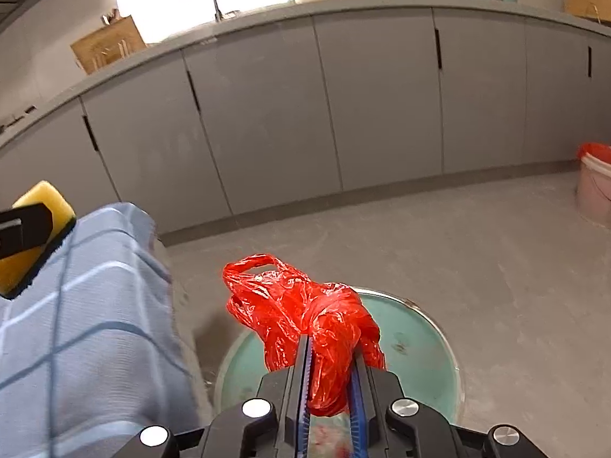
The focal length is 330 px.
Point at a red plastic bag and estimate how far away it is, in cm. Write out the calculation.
Pixel: (277, 301)
Edge pixels: (264, 356), (339, 284)
Apparent size = √((339 − 264)² + (356 − 284)²) = 104 px
Actual size ≈ 4.6 cm
Distance = focal length × actual size / apparent size = 330 × 4.6 / 104 = 14.6 cm
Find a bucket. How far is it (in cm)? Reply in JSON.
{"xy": [603, 192], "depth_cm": 87.0}
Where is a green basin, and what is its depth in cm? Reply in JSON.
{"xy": [418, 352], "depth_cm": 32.9}
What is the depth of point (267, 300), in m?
0.15
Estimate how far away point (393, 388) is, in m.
0.09
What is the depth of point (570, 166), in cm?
125.7
